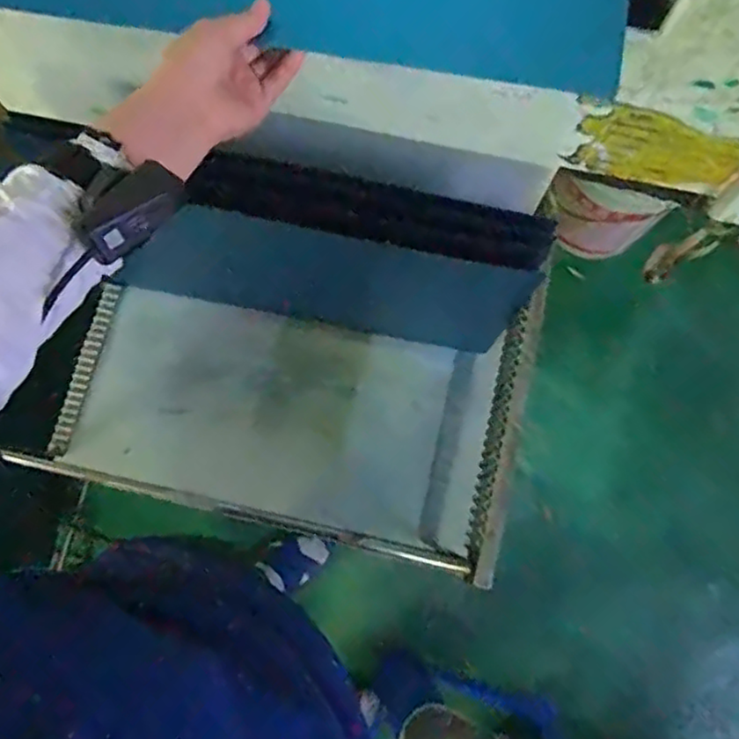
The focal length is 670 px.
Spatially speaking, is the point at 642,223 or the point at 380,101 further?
the point at 642,223

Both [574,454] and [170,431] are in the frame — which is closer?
[170,431]

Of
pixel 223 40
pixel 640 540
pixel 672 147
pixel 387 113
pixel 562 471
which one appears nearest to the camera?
pixel 223 40

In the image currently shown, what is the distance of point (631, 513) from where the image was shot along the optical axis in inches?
53.00

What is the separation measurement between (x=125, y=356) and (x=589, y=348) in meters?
1.004

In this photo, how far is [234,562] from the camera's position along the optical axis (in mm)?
1120

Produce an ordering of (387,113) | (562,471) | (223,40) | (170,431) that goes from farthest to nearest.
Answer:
(562,471) → (170,431) → (387,113) → (223,40)

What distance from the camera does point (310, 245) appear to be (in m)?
0.970

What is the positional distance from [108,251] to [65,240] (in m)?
0.027

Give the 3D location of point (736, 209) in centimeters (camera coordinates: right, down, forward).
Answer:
(37.1, -16.2, 69.0)

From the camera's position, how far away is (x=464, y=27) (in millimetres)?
614

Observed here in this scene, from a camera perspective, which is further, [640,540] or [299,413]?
[640,540]

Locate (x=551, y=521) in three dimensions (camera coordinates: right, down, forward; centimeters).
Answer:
(39.2, 32.9, 145.8)

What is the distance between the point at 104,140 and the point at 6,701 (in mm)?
614

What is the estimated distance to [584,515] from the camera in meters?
1.415

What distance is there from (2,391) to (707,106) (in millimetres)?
604

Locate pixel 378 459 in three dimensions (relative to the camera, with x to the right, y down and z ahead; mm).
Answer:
(13, 134, 986)

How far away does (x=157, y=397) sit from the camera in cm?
97.3

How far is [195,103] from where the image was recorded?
48.5 centimetres

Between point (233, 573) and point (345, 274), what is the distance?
533 millimetres

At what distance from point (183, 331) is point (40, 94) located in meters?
0.359

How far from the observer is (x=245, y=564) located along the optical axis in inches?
45.70

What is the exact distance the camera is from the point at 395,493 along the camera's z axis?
0.970 meters
